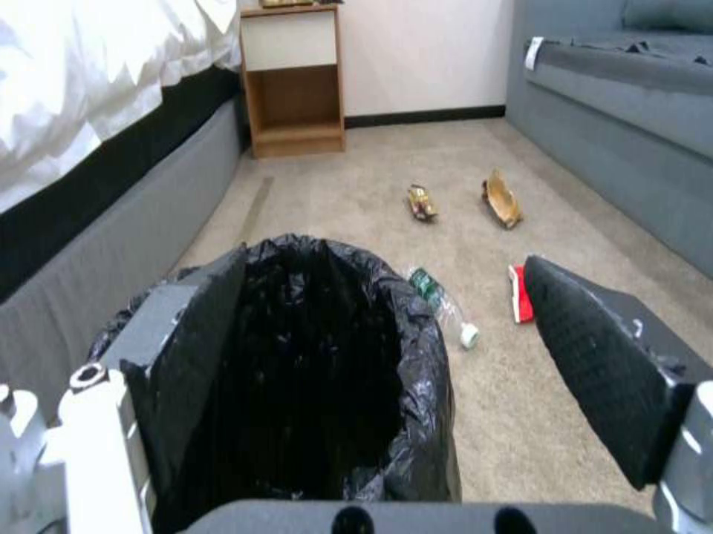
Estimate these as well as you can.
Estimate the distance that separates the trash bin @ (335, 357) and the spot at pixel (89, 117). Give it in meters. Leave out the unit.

0.552

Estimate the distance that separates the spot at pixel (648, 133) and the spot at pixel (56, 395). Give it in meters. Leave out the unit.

1.306

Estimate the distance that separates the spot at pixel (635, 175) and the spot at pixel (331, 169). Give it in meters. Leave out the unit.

0.960

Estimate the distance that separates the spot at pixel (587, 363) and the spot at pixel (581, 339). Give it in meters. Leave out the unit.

0.005

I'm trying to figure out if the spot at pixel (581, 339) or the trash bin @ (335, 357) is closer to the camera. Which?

spot at pixel (581, 339)

